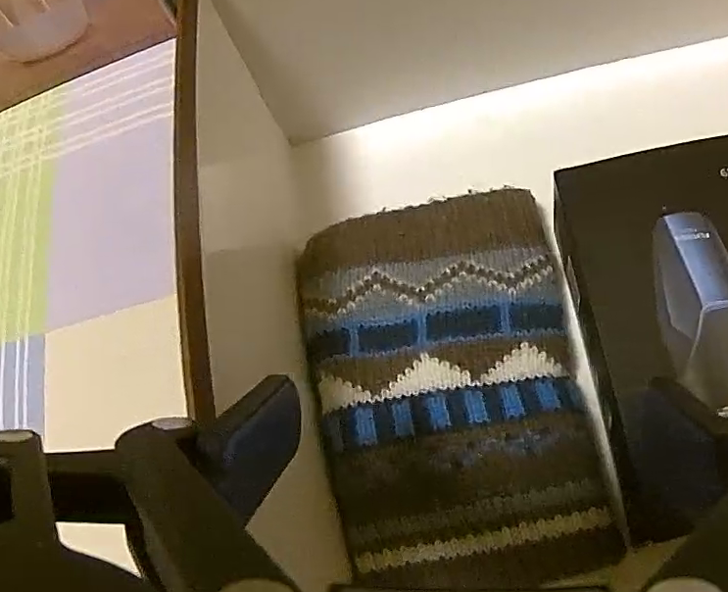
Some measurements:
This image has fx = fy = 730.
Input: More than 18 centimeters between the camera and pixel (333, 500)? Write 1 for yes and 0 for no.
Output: 1
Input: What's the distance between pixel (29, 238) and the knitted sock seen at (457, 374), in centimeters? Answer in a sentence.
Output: The Euclidean distance from pixel (29, 238) to the knitted sock seen at (457, 374) measures 22.7 centimeters.
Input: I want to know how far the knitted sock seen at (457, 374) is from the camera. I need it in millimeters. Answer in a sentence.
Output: From the viewpoint of this photo, the knitted sock seen at (457, 374) is 235 millimeters away.
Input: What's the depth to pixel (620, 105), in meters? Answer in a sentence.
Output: Looking through the camera, pixel (620, 105) is about 0.289 meters away.
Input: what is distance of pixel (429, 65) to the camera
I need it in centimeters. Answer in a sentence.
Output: Pixel (429, 65) appears at a camera distance of 28.2 centimeters.
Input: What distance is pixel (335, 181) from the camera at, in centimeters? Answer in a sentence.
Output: Along the camera's viewing axis, pixel (335, 181) is 30.6 centimeters out.
